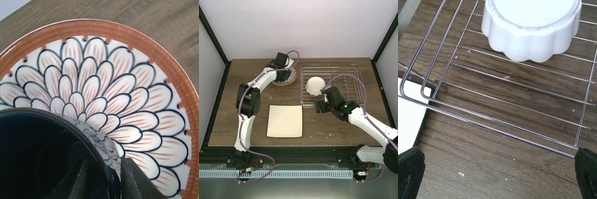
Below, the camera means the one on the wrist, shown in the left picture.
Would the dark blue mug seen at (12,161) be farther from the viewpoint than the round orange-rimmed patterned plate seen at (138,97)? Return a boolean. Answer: false
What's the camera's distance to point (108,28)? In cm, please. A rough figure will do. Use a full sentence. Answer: The camera sees point (108,28) at a depth of 15cm.
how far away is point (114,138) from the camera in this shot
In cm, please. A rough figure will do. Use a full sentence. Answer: The distance between the lens and point (114,138) is 16cm.
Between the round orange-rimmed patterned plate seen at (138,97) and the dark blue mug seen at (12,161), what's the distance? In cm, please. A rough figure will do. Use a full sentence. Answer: Measured point to point, the round orange-rimmed patterned plate seen at (138,97) and the dark blue mug seen at (12,161) are 11cm apart.
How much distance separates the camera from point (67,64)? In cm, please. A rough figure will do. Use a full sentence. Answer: In camera coordinates, point (67,64) has a depth of 18cm.
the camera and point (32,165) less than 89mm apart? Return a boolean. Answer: false
